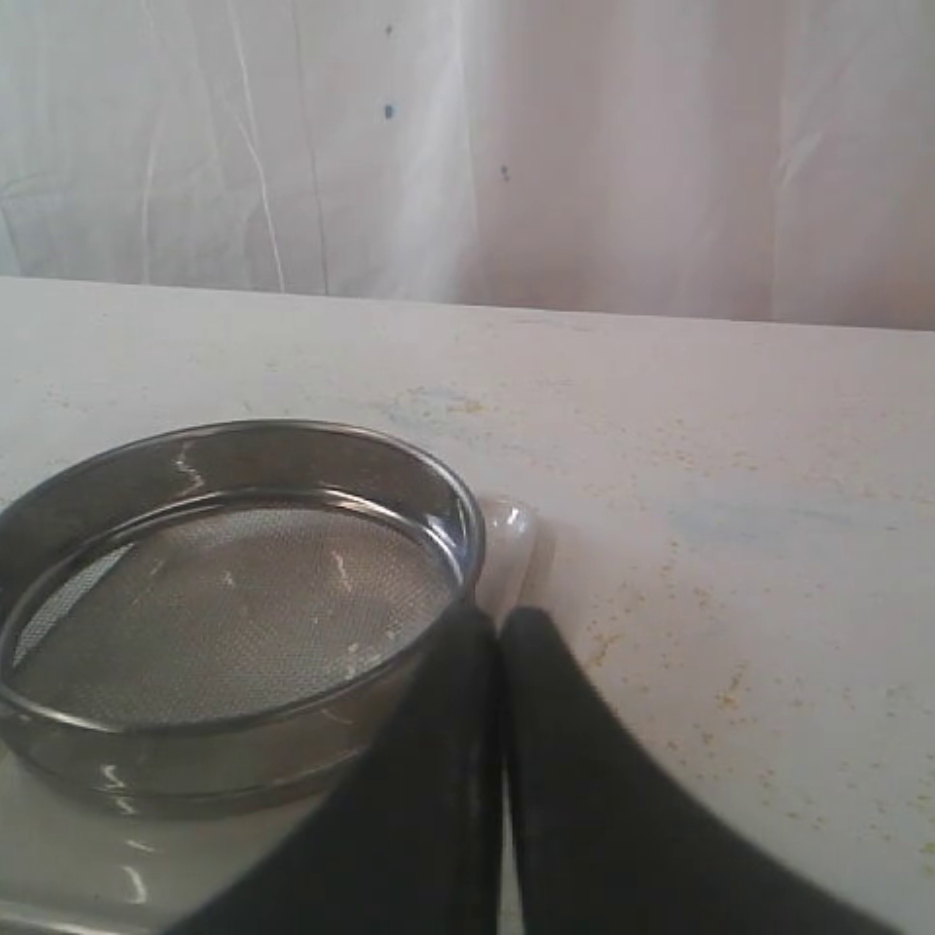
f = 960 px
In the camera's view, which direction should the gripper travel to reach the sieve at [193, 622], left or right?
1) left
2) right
1
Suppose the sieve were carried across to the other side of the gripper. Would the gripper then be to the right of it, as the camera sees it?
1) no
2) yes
1
